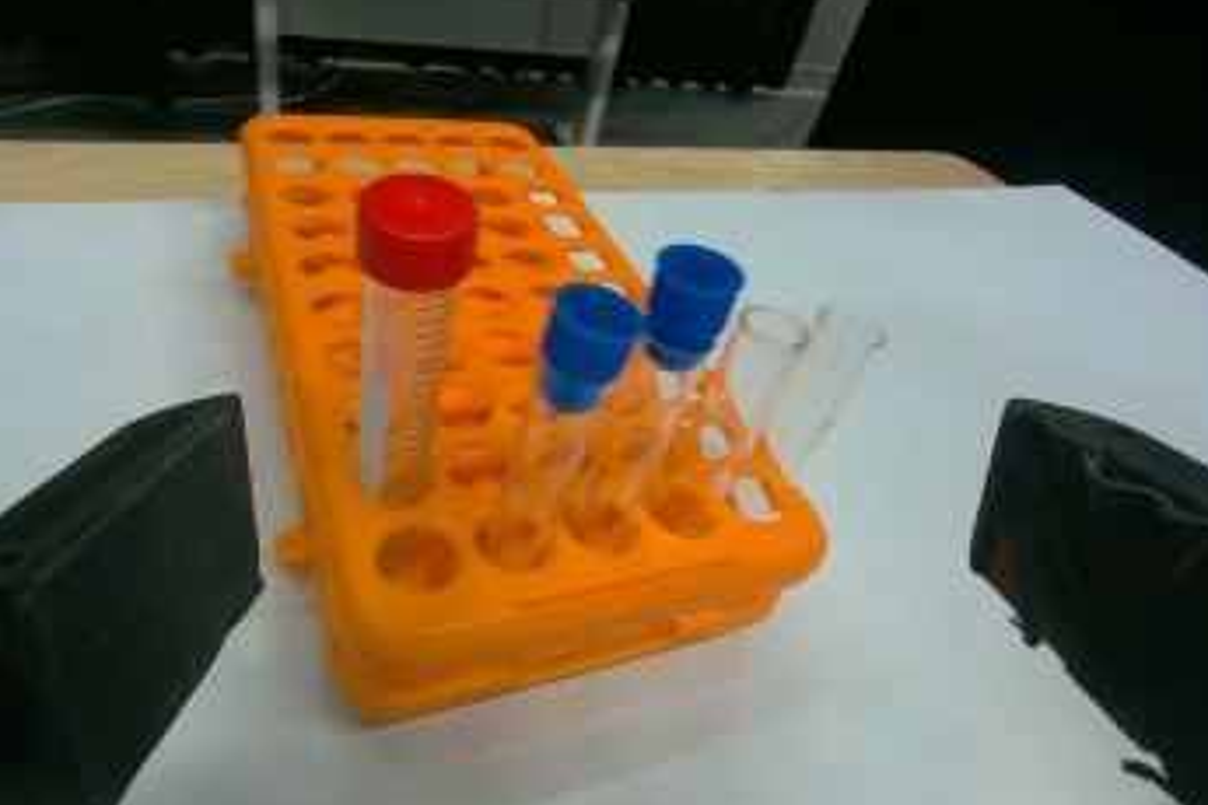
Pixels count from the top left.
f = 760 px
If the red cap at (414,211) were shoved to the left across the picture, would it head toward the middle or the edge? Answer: The edge
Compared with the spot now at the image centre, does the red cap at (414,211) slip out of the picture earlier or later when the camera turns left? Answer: Later
